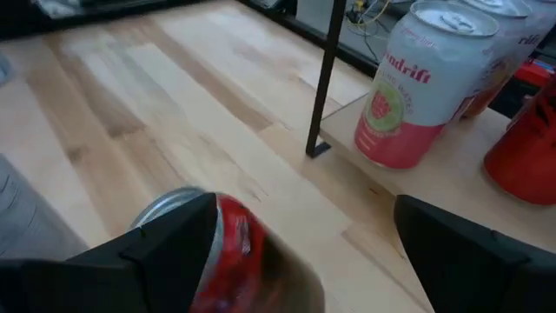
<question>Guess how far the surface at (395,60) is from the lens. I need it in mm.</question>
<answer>Approximately 193 millimeters</answer>
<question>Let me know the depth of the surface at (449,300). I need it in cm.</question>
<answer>Approximately 7.7 centimeters</answer>
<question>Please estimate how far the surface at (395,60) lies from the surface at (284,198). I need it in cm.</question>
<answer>Approximately 15.8 centimeters</answer>
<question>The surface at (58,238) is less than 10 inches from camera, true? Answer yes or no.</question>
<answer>Yes</answer>
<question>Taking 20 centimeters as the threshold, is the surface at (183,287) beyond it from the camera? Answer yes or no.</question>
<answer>No</answer>
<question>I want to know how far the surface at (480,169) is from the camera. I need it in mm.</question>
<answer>Approximately 267 millimeters</answer>
